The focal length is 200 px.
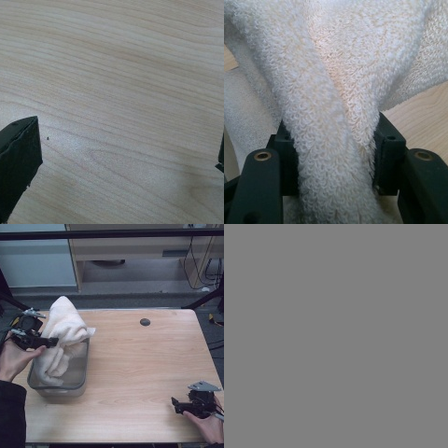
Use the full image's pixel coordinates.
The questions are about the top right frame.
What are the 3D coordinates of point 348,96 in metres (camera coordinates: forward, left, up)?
(0.086, -0.005, 0.006)

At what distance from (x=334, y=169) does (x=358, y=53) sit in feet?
0.166

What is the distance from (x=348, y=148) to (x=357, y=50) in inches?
1.70

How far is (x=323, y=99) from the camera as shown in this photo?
0.078 meters

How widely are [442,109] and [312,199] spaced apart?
35.3cm

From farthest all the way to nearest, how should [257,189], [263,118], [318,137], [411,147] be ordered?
1. [411,147]
2. [263,118]
3. [318,137]
4. [257,189]

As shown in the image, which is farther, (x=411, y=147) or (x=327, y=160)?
(x=411, y=147)

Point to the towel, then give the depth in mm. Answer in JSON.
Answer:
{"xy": [337, 116], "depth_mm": 78}

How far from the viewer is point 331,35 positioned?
0.305 ft

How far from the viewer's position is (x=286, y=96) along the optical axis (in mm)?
78

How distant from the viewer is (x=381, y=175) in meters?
0.081

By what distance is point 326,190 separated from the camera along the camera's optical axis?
7.1 centimetres

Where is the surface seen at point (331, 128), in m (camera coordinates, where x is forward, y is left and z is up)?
(0.076, 0.002, -0.006)

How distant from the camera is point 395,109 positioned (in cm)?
36.1

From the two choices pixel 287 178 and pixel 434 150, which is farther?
pixel 434 150

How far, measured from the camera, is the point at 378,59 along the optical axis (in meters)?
0.091

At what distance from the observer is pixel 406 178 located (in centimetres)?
7.5
